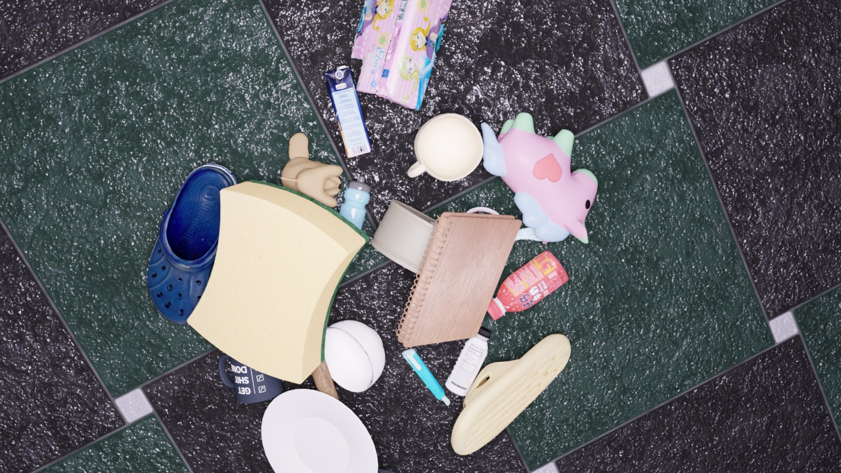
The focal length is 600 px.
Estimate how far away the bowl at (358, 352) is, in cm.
95.0
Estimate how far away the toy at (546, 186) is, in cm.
92.7
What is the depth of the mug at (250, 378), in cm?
95.0
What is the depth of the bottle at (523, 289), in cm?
97.9
